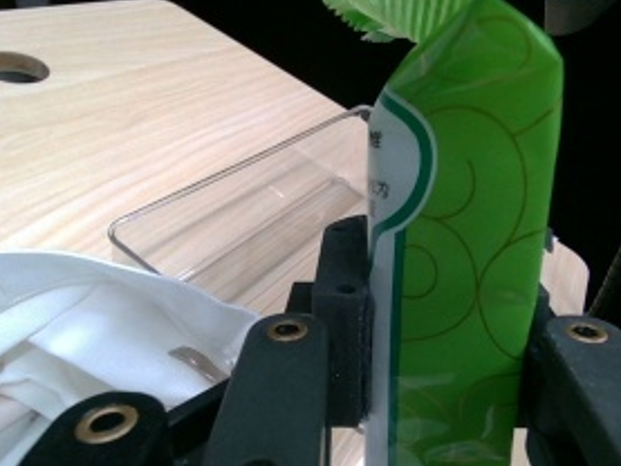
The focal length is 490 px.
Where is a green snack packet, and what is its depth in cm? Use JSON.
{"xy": [467, 108], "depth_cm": 6.8}
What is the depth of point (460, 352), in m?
0.080
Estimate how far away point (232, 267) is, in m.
0.337
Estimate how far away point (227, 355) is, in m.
0.196
